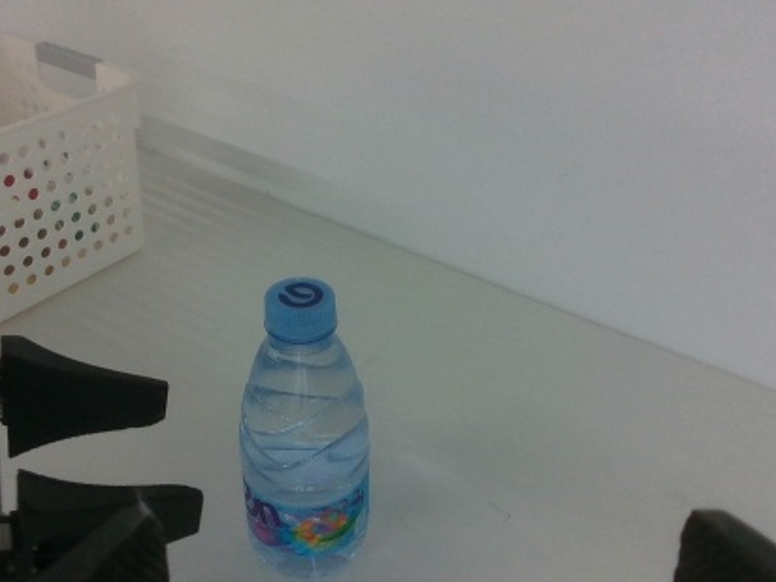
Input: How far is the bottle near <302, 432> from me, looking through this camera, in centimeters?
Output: Roughly 38.5 centimeters.
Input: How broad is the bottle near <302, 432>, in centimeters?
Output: 5.9 centimeters, roughly.
